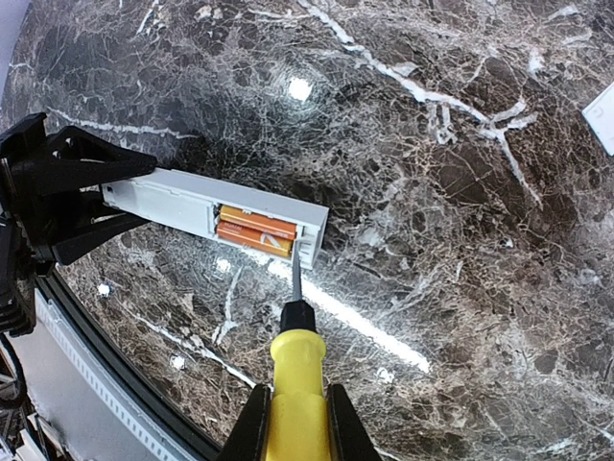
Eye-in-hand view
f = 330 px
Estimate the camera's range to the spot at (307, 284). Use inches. 7.9 in.
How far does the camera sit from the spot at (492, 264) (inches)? 6.1 in.
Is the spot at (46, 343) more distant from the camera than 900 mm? No.
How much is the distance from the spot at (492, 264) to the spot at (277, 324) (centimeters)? 14.0 cm.
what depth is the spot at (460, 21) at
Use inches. 5.5 in.
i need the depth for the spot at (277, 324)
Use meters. 0.215 m.
